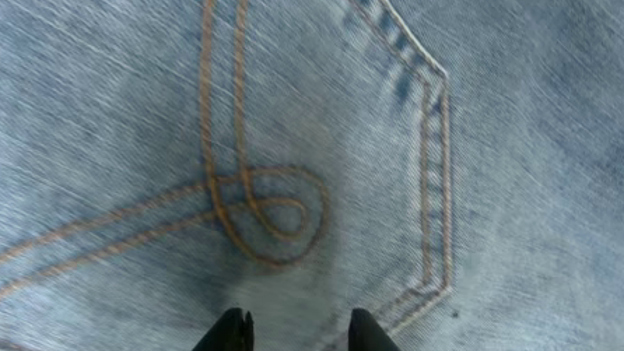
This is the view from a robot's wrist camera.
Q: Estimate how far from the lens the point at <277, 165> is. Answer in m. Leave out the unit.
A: 0.106
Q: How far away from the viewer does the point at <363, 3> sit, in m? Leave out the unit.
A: 0.105
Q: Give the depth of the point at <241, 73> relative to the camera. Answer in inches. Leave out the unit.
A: 3.8
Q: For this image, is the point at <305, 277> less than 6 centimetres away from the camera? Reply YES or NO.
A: NO
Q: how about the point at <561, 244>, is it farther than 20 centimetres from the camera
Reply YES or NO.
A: NO
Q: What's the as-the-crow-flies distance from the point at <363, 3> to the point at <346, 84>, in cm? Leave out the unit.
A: 1.9
